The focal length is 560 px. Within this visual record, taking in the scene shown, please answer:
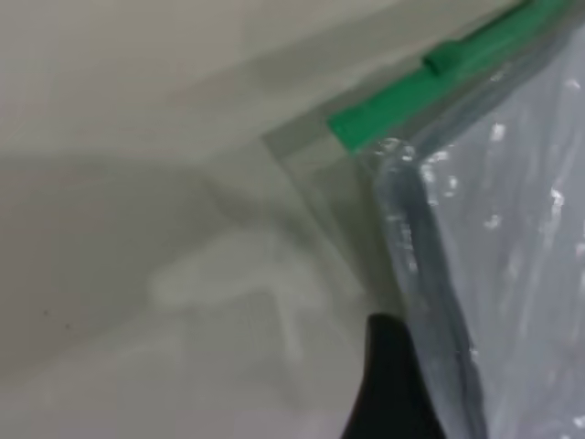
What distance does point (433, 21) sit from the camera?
7.80 inches

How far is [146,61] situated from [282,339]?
9.0 cm

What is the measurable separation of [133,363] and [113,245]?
0.107 ft

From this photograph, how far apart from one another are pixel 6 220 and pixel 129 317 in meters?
0.039

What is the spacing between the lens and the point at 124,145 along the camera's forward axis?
155mm

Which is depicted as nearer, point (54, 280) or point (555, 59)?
point (54, 280)

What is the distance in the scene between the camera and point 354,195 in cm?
18.6

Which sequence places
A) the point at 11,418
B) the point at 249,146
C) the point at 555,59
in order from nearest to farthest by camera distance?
the point at 11,418 → the point at 249,146 → the point at 555,59

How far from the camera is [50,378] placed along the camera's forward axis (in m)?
0.145

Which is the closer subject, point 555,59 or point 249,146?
point 249,146

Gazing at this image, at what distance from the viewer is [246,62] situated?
0.170 m

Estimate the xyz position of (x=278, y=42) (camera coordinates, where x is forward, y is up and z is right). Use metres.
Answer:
(0.175, 0.057, -0.006)

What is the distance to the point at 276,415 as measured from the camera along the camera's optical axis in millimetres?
169

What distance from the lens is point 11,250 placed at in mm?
143

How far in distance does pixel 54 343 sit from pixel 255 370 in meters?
0.056

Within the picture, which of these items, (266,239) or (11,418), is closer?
(11,418)

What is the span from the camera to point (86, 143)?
15.1 cm

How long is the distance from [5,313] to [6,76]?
2.36 inches

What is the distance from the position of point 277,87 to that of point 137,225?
6.1 cm

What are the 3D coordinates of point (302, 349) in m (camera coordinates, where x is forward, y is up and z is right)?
(0.173, -0.038, 0.001)

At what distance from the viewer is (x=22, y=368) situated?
0.142m

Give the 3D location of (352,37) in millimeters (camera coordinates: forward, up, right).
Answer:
(185, 62, 18)

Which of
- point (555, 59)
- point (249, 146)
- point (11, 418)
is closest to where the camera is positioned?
point (11, 418)
